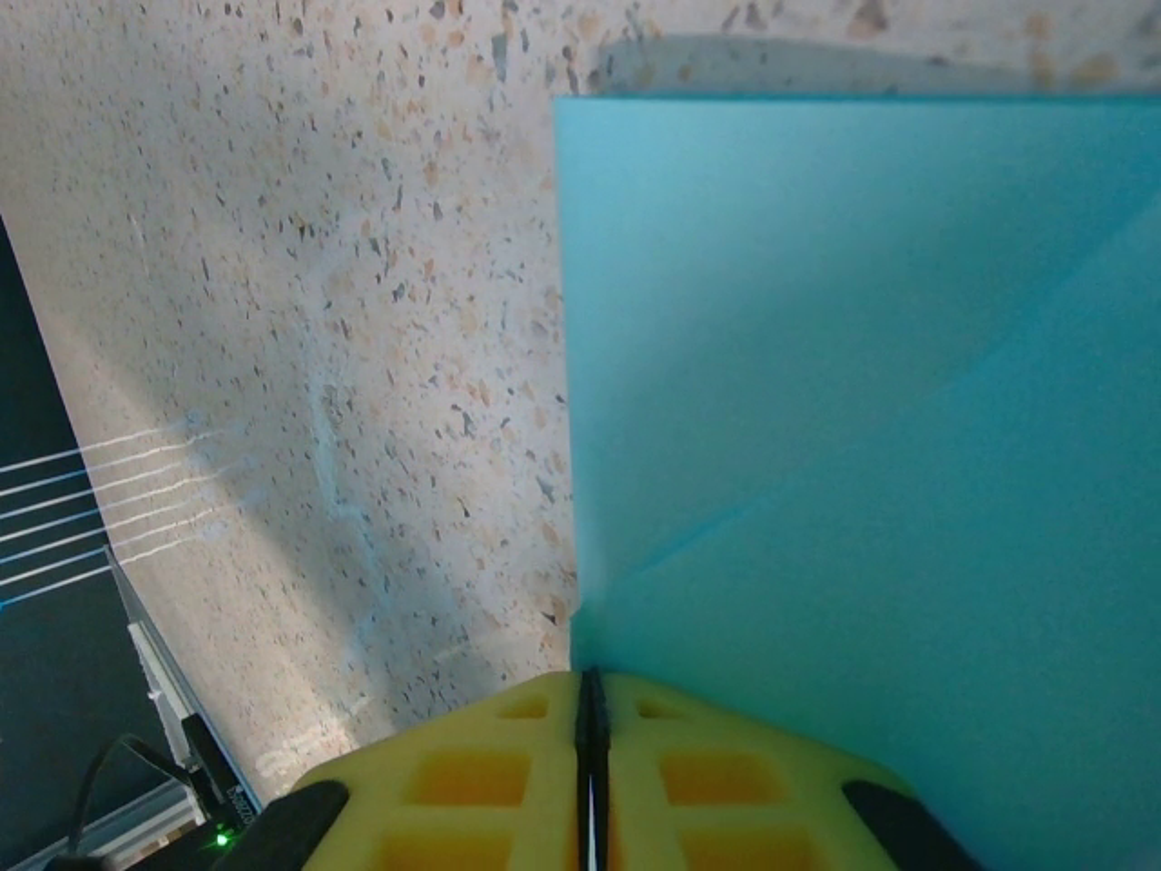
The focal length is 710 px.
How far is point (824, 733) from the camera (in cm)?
6.8
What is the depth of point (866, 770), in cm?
6.4
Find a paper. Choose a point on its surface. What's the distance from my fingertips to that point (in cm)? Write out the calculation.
Where the fingertips would meet: at (593, 706), depth ≈ 9.3 cm
Paper: at (864, 322), depth ≈ 5.3 cm
Ahead = object depth - fingertip depth = 5.3 - 9.3 = -4.0 cm
Right of the fingertips ≈ 1.9 cm
Down from the fingertips ≈ -4.4 cm
Straight-line distance = sqrt(ahead^2 + right^2 + down^2) = sqrt((-4.0)^2 + 1.9^2 + (-4.4)^2) = 6.2 cm
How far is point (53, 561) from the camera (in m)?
0.567
